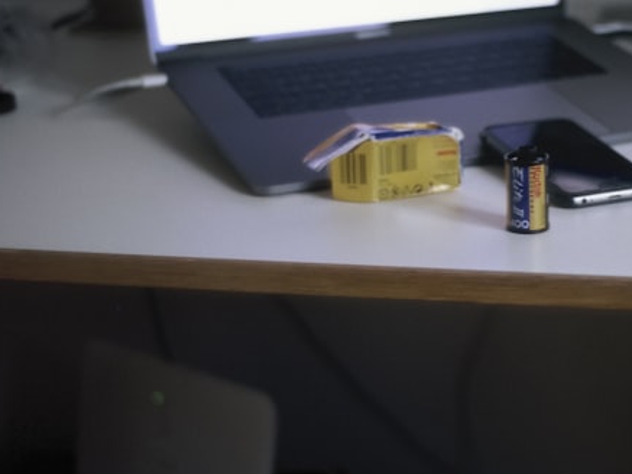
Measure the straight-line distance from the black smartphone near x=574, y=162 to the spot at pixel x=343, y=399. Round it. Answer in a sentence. The spot at pixel x=343, y=399 lies at a distance from the black smartphone near x=574, y=162 of about 2 feet.
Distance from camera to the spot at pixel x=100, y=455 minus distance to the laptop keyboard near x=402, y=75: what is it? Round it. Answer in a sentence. The depth gap between the laptop keyboard near x=402, y=75 and the farther spot at pixel x=100, y=455 is 1 foot.
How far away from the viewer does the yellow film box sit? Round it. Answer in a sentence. The picture puts the yellow film box at a depth of 4 feet.
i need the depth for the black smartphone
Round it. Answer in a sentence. The range from the camera to the black smartphone is 4 feet.
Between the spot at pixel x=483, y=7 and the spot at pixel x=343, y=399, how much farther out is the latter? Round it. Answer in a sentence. Relative to the camera, the spot at pixel x=343, y=399 is deeper than the spot at pixel x=483, y=7 by 1 foot.
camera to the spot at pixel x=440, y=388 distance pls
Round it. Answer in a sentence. The spot at pixel x=440, y=388 has a depth from the camera of 6 feet.
